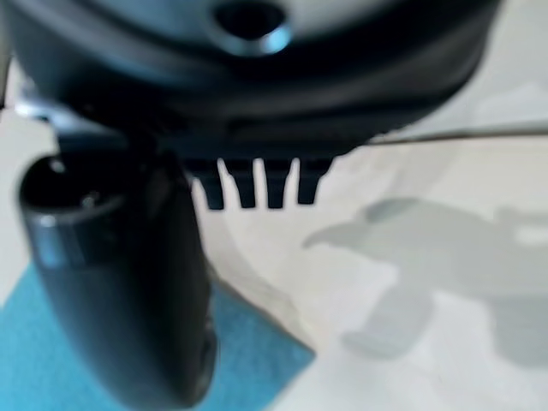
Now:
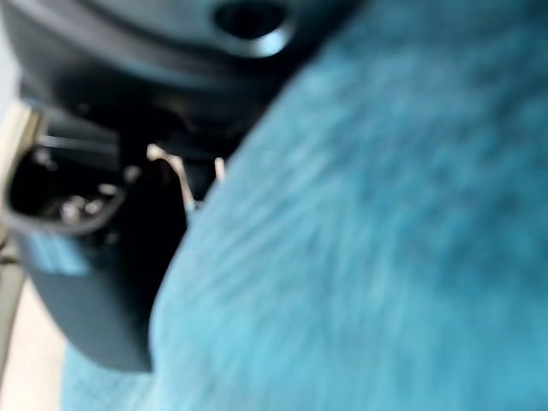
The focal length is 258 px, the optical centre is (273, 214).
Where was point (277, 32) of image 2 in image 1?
moved
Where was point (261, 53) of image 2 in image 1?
moved
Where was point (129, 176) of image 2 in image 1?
moved
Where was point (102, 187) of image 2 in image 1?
moved
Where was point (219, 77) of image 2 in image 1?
on the gripper
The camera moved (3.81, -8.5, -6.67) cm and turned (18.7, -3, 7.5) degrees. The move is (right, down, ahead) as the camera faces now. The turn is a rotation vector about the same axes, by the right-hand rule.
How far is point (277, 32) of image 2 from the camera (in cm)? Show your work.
Match in image 1: it moved, so can't triangulate
Estimated depth ≈ 4.4 cm
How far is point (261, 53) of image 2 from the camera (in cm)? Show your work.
Match in image 1: it moved, so can't triangulate
Estimated depth ≈ 4.6 cm
